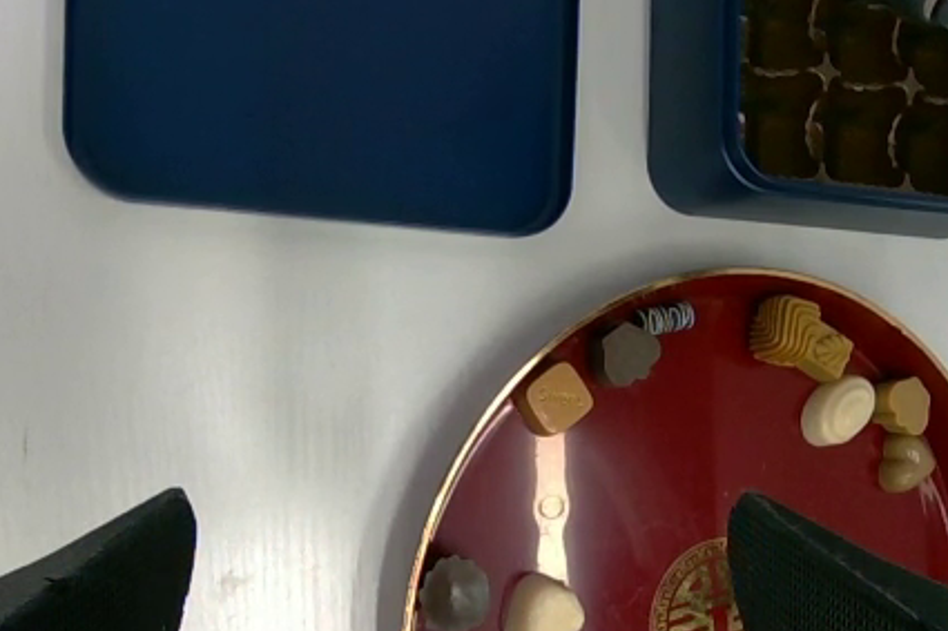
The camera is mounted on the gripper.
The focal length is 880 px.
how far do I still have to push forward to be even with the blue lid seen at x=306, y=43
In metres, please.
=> Something like 0.232 metres.
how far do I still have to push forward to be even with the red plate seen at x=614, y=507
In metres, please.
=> Something like 0.123 metres.
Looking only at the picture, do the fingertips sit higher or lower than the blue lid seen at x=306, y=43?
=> In the picture, the fingertips appear lower than the blue lid seen at x=306, y=43.
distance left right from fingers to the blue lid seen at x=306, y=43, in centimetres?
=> Probably 5.9 centimetres to the left.
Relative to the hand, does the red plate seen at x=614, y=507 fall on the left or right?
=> Right, I think.
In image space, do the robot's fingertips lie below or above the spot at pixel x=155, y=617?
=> The robot's fingertips appear above the spot at pixel x=155, y=617 in the picture.
